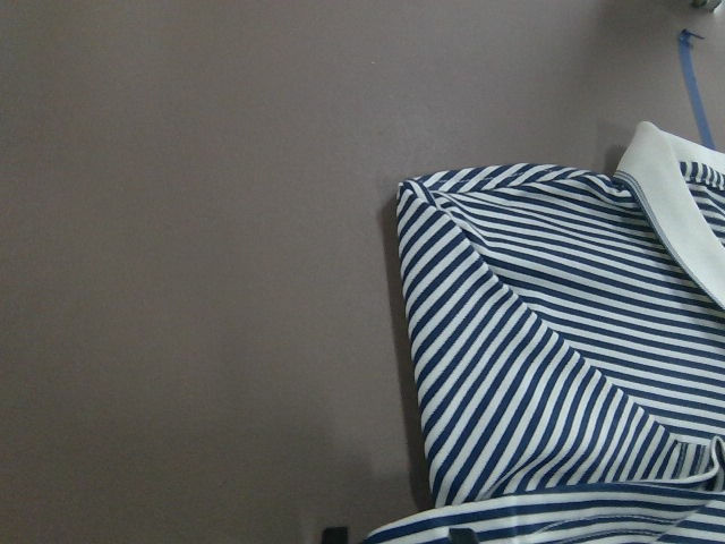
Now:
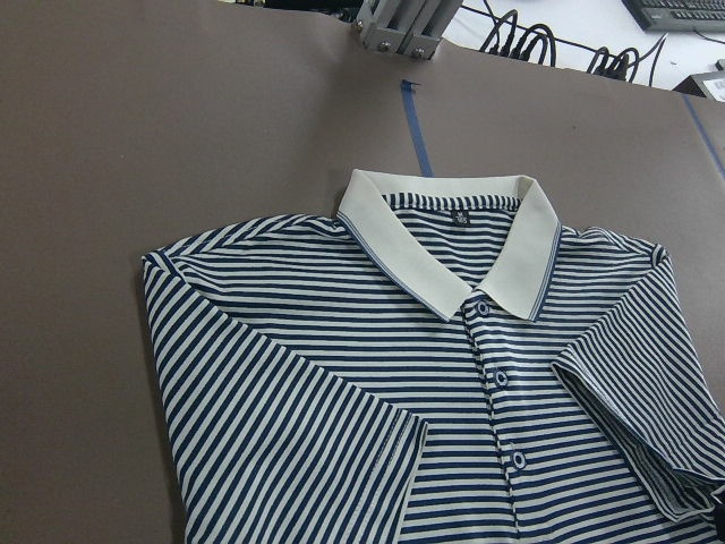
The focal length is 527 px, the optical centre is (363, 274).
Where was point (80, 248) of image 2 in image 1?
[325, 161]
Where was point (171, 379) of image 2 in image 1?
[428, 347]
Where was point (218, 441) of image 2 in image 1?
[479, 442]
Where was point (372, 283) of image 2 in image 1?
[655, 271]
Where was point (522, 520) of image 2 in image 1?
out of view
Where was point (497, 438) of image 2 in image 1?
out of view
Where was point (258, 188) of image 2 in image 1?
[522, 128]
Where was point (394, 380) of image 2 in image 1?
[679, 403]
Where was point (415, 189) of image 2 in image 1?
[708, 162]
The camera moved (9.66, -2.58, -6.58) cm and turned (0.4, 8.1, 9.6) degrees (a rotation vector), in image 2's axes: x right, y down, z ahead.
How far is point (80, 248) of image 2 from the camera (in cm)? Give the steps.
Match in image 1: (325, 161)
Lens distortion: small
Corrected for the turn = (325, 161) rotated by (-0.4, -8.1, -9.6) degrees = (231, 177)
Parallax in x = 231 - 80 = 151 px
Pixels from centre = 231 - 363 = -132 px
Depth = (focal length * move right - pixels from centre * move ahead) / parallax = (527 * 9.66 - (-132) * (-6.58)) / 151 = (5090.82 - 868.56) / 151 = 4222.26 / 151 = 28.0 cm
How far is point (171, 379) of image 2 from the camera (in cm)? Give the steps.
Match in image 1: (428, 347)
Lens distortion: small
Corrected for the turn = (428, 347) rotated by (-0.4, -8.1, -9.6) degrees = (365, 345)
Parallax in x = 365 - 171 = 194 px
Pixels from centre = 365 - 363 = 2 px
Depth = (focal length * move right - pixels from centre * move ahead) / parallax = (527 * 9.66 - 2 * (-6.58)) / 194 = (5090.82 - (-13.16)) / 194 = 5103.98 / 194 = 26.3 cm
